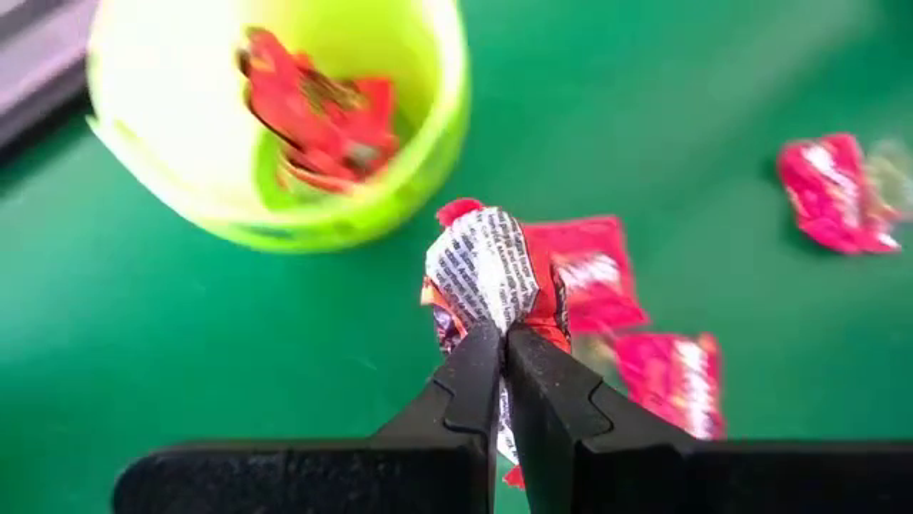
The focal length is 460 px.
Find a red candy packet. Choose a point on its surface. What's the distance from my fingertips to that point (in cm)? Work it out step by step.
Where the fingertips would meet: pixel (503, 343), depth ≈ 11.0 cm
Red candy packet: pixel (845, 216), depth ≈ 29.9 cm
Forward = object depth − fingertip depth = 29.9 − 11.0 = 18.9 cm
Right of the fingertips ≈ 24.1 cm
Down from the fingertips ≈ -4.9 cm
Total distance = √(forward² + right² + down²) = √(18.9² + 24.1² + (-4.9)²) = 31.0 cm
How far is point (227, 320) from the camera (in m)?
0.277
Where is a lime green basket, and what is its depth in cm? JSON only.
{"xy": [176, 123], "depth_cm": 21.1}
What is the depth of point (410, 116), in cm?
28.0
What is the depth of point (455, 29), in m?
0.196
